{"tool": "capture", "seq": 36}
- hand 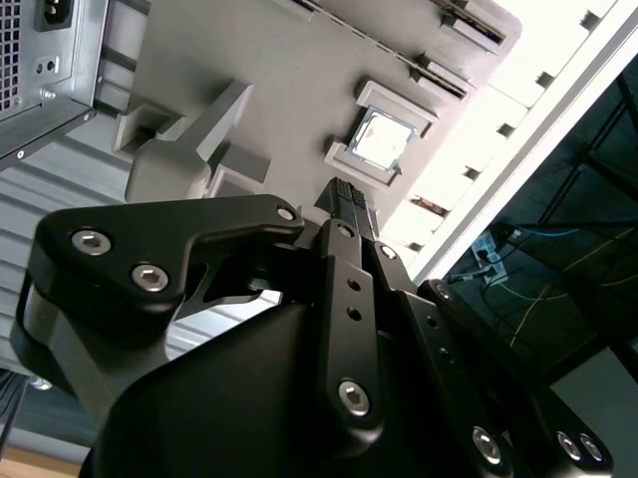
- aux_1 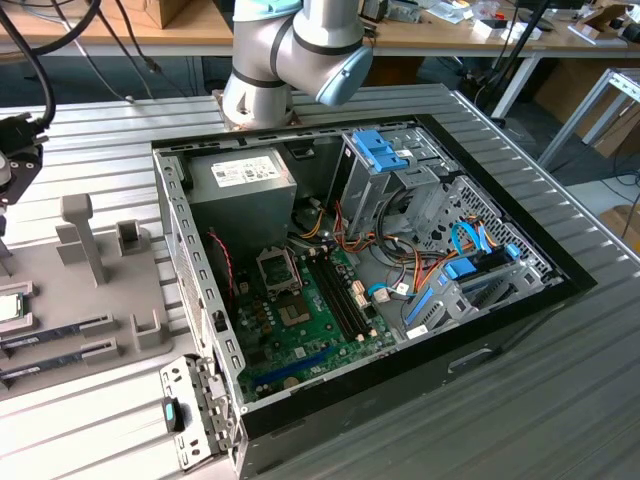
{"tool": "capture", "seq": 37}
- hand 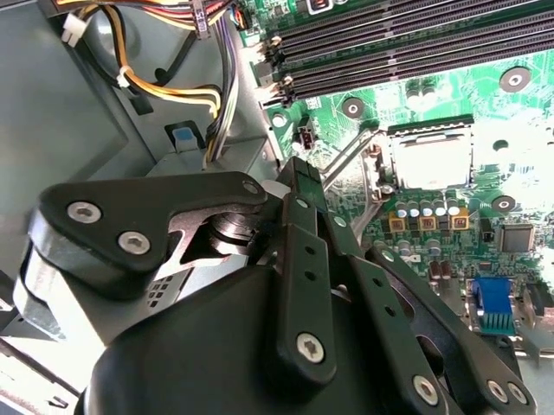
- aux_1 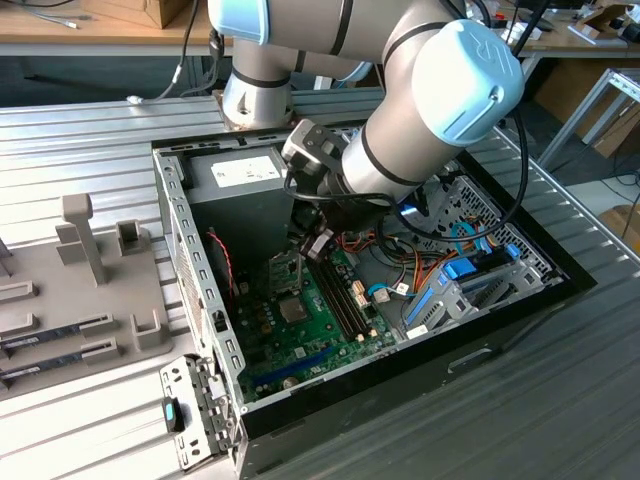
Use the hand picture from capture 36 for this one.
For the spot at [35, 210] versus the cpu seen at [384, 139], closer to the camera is the cpu seen at [384, 139].
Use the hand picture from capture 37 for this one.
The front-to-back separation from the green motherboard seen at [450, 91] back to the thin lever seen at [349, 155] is 4 cm.
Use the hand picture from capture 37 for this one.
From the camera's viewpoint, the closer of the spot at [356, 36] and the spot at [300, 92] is the spot at [356, 36].
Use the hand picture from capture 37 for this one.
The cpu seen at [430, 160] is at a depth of 19 cm.
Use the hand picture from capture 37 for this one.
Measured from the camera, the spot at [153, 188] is 9 cm away.
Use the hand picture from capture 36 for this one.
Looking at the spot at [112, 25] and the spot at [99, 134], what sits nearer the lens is the spot at [112, 25].
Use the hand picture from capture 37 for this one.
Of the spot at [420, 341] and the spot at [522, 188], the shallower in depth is the spot at [420, 341].
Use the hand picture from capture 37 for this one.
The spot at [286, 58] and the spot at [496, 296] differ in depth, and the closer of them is the spot at [286, 58].
